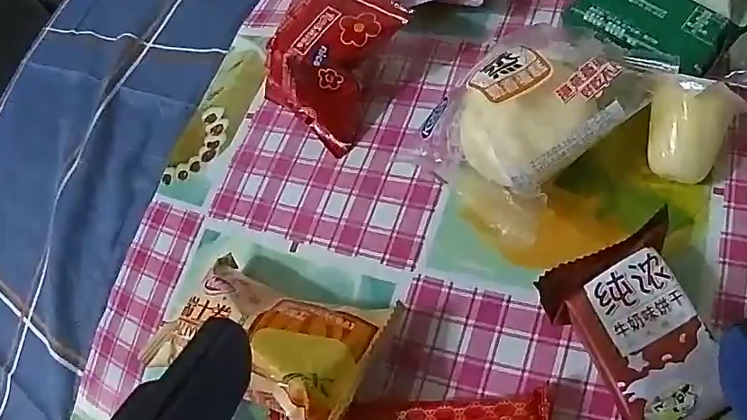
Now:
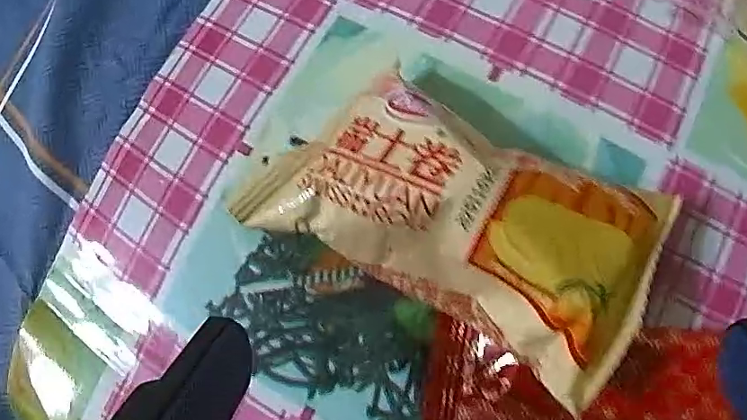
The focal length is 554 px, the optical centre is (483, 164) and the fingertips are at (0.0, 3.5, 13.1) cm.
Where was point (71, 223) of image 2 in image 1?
[80, 385]
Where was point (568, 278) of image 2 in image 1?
[288, 373]
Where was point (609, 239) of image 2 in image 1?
[327, 347]
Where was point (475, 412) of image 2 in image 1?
out of view
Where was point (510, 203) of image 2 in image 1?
[254, 334]
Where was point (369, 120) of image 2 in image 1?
[195, 297]
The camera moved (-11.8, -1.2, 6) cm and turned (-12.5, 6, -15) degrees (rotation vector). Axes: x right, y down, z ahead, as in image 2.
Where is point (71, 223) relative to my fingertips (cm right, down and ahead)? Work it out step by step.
Match in image 1: (80, 385)
Lens distortion: too large to triangulate
Depth ≈ 15.6 cm
Right of the camera ≈ -14.7 cm
Down from the camera ≈ 2.1 cm
From the fingertips = (right, down, depth) - fingertips = (-14.7, 2.1, 15.6) - (0.0, 3.5, 13.1) = (-14.7, -1.4, 2.5) cm
Between the fingers? no
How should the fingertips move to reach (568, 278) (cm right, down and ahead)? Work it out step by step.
Match in image 1: (288, 373)
Lens distortion: too large to triangulate
Depth ≈ 11.9 cm
Right of the camera = (x - centre x) · depth / focal length = (568 - 483) · 11.9 / 554 = 1.8 cm
Down from the camera = (y - centre y) · depth / focal length = (278 - 164) · 11.9 / 554 = 2.4 cm
From the fingertips = (right, down, depth) - fingertips = (1.8, 2.4, 11.9) - (0.0, 3.5, 13.1) = (1.8, -1.1, -1.2) cm
Between the fingers? maybe
